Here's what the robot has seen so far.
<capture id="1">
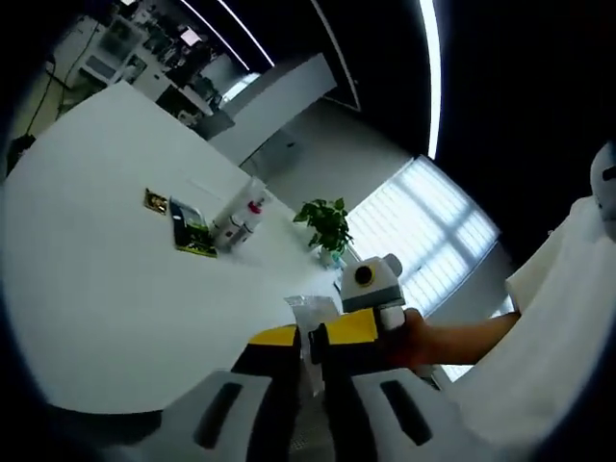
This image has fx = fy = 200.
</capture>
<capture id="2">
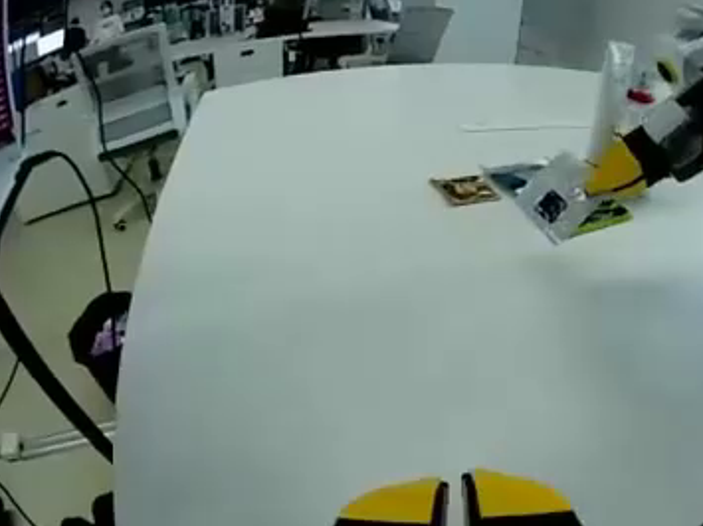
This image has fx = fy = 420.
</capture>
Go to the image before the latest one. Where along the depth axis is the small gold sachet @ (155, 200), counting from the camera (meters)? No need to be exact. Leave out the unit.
0.3

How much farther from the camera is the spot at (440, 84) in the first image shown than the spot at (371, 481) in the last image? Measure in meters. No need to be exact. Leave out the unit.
1.0

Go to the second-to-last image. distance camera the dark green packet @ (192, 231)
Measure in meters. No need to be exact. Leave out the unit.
0.4

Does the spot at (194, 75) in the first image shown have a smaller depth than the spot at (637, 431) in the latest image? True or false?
False.

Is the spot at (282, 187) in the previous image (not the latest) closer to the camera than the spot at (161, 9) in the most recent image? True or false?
True.

